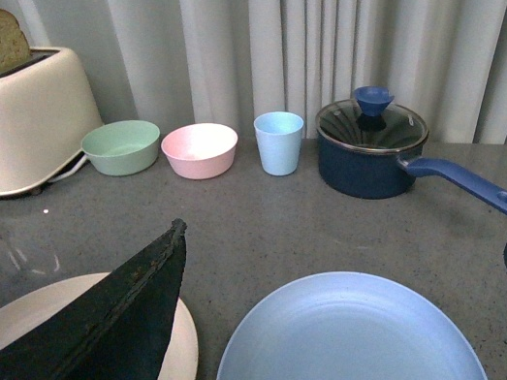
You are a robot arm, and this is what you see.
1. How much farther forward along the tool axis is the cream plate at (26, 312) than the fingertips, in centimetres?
16.1
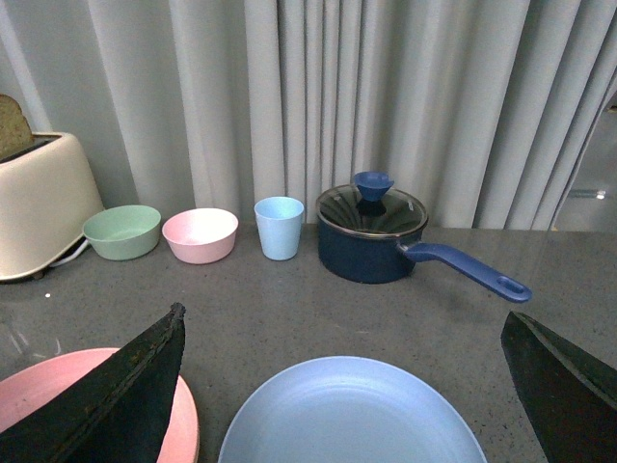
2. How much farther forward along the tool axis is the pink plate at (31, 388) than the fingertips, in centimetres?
16.6
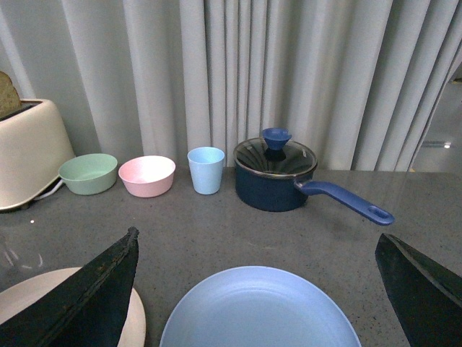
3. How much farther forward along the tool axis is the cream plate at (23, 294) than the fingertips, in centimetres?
16.4
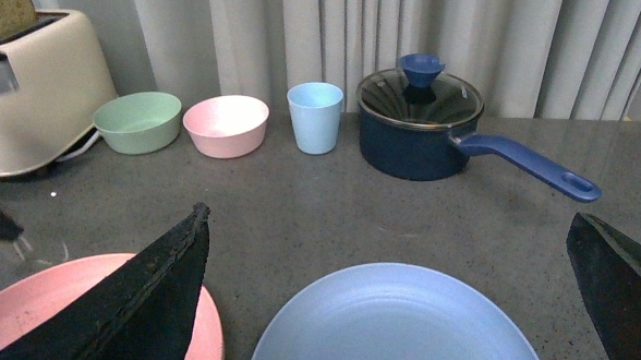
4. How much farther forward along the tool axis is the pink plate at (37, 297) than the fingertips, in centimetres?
16.9
